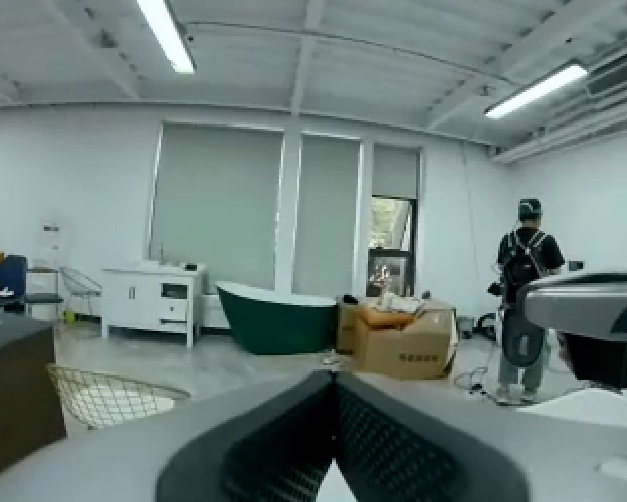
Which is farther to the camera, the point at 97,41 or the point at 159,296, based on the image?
the point at 159,296

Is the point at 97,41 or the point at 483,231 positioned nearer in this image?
the point at 97,41

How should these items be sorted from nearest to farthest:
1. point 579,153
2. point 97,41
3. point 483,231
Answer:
point 97,41 → point 579,153 → point 483,231

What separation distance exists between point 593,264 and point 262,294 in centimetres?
365.8

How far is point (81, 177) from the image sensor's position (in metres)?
3.102

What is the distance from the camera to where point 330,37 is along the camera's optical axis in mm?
1880

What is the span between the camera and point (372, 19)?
1865mm

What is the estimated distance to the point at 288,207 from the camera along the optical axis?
11.507 feet

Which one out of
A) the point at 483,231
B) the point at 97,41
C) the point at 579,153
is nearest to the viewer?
the point at 97,41

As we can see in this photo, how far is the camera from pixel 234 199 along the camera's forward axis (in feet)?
11.343

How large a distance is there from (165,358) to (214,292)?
1.027m

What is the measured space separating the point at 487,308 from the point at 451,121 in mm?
2600

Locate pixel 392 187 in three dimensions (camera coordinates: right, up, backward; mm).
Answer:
(1030, 823, -3795)

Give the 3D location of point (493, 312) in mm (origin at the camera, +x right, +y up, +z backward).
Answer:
(2532, -893, -3861)

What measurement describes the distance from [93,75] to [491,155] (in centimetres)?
524.5

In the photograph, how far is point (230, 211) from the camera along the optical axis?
135.85 inches

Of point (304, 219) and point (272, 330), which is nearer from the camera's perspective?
point (272, 330)

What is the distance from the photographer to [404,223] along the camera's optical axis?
391.9cm

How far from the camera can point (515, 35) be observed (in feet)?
5.655

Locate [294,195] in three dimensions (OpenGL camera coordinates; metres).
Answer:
(-0.227, 0.651, -3.522)

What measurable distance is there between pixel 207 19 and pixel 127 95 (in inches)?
65.07

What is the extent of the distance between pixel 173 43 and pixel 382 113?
2.420m

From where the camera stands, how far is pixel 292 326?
2887mm
